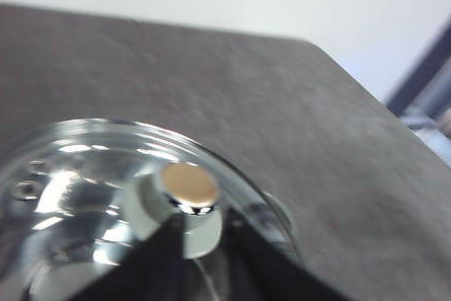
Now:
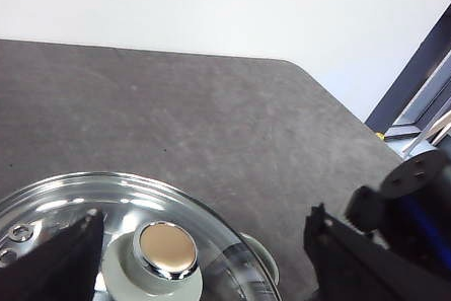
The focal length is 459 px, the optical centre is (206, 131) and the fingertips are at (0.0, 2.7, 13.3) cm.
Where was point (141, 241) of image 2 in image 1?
[163, 178]
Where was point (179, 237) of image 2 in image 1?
[202, 177]
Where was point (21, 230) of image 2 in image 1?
[38, 169]
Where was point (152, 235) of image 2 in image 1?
[174, 173]
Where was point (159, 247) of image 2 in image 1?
[181, 184]
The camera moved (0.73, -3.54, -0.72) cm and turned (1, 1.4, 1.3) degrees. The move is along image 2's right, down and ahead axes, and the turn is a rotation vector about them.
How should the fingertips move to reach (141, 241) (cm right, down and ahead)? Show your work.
Same point in image 1: (163, 178)
Lens distortion: small
With the camera's turn undone = (163, 178) rotated by (-1, -1.4, -1.3) degrees = (153, 187)
Disparity in y = 187 - 241 = -54 px
Pixels from centre = 187 - 131 = 56 px
Depth = (focal length · move down - pixels from centre · move ahead) / disparity = (459 · (-3.54) - 56 · (-0.72)) / (-54) = (-1624.86 - (-40.32)) / (-54) = -1584.54 / (-54) = 29.3 cm
Right of the camera = (x - centre x) · depth / focal length = (141 - 206) · 29.3 / 459 = -4.1 cm
Down from the camera = (y - centre y) · depth / focal length = (241 - 131) · 29.3 / 459 = 7.0 cm
Offset = (right, down, depth) - fingertips = (-4.1, 7.0, 29.3) - (0.0, 2.7, 13.3) = (-4.1, 4.3, 16.0) cm
Between the fingers? no
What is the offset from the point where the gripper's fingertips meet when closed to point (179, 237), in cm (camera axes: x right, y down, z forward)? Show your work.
Same point in image 1: (202, 177)
Lens distortion: small
With the camera's turn undone = (202, 177) rotated by (-1, -1.4, -1.3) degrees = (192, 185)
Disparity in y = 185 - 237 = -52 px
Pixels from centre = 185 - 131 = 54 px
Depth = (focal length · move down - pixels from centre · move ahead) / disparity = (459 · (-3.54) - 54 · (-0.72)) / (-52) = (-1624.86 - (-38.88)) / (-52) = -1585.98 / (-52) = 30.5 cm
Right of the camera = (x - centre x) · depth / focal length = (179 - 206) · 30.5 / 459 = -1.8 cm
Down from the camera = (y - centre y) · depth / focal length = (237 - 131) · 30.5 / 459 = 7.0 cm
Offset = (right, down, depth) - fingertips = (-1.8, 7.0, 30.5) - (0.0, 2.7, 13.3) = (-1.8, 4.3, 17.2) cm
Between the fingers? no
